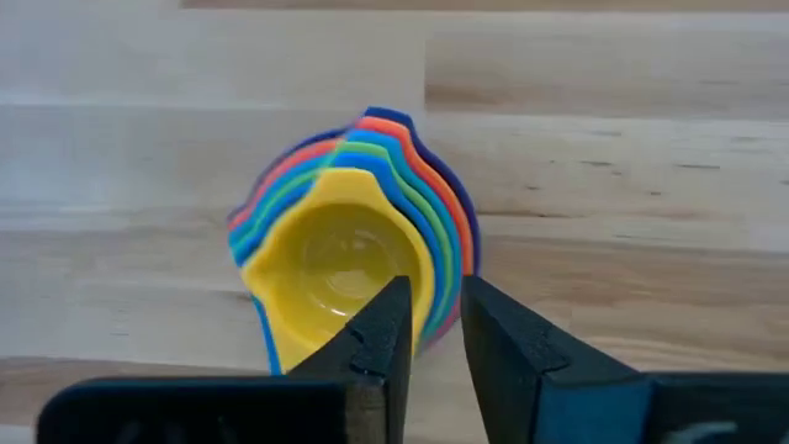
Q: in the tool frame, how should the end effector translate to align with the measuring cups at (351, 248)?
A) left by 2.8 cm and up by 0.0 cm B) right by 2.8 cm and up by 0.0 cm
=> A) left by 2.8 cm and up by 0.0 cm
